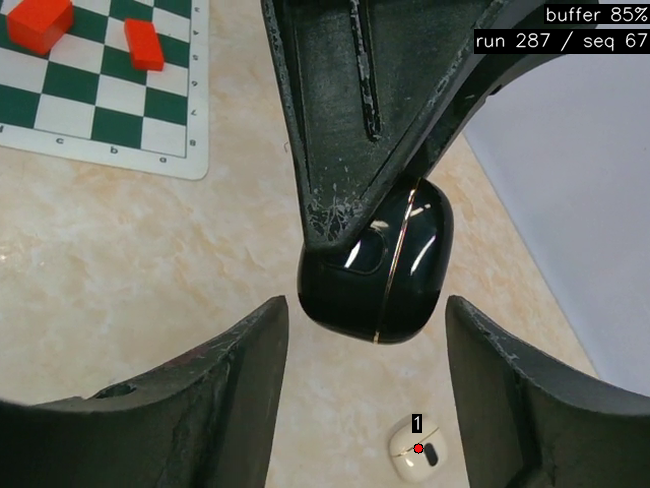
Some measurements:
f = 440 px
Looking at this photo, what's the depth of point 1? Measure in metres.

roughly 0.371 meters

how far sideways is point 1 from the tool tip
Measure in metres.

right 0.037 meters

